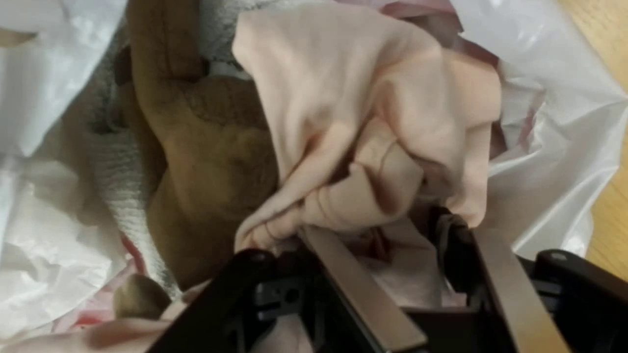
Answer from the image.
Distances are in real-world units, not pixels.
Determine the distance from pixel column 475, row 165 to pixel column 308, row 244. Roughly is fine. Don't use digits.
Eight centimetres.
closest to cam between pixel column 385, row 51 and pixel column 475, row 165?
Pixel column 385, row 51.
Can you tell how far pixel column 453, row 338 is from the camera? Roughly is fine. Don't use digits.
Eight centimetres.
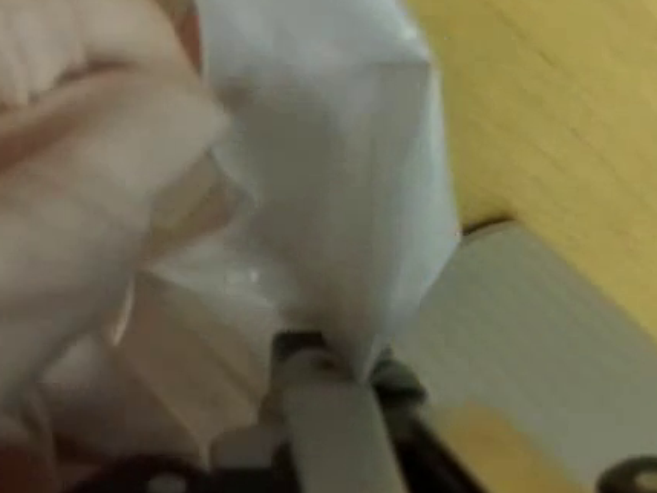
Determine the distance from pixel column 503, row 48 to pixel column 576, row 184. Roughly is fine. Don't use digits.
Seven centimetres.
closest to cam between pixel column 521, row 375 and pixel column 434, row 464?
Pixel column 434, row 464.
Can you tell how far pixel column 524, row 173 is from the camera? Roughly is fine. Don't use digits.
Thirty-four centimetres.
